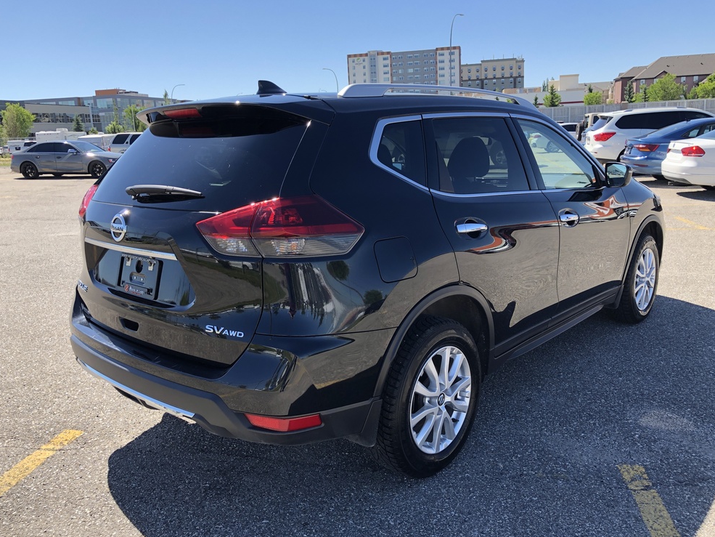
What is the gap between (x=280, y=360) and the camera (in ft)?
7.46

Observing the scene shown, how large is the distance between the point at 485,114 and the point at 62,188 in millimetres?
19706

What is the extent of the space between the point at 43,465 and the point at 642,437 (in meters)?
3.18

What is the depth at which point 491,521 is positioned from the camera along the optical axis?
8.45 feet

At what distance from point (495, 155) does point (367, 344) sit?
1581 mm

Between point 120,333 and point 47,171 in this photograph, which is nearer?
point 120,333

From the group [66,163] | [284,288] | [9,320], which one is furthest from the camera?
[66,163]

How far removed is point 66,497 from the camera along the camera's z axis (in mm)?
2794

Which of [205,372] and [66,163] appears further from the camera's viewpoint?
[66,163]

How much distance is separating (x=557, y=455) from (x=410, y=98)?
78.3 inches

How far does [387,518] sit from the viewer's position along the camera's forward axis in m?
2.62

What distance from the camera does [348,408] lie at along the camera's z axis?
8.08ft

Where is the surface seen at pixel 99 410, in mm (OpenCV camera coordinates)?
(-1596, 876, 3661)

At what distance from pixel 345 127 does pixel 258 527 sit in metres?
1.78

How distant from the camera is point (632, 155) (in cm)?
1453

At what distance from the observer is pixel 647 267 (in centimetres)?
498

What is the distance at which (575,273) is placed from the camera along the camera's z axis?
3.87m

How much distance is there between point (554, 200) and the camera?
3629mm

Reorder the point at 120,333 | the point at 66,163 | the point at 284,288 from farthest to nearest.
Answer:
1. the point at 66,163
2. the point at 120,333
3. the point at 284,288

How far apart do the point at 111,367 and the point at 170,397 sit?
1.42 feet

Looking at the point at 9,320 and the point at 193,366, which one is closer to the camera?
the point at 193,366

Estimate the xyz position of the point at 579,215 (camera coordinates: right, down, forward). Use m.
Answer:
(1.44, -0.34, 3.84)

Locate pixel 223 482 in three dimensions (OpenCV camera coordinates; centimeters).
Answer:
(-65, 105, 290)
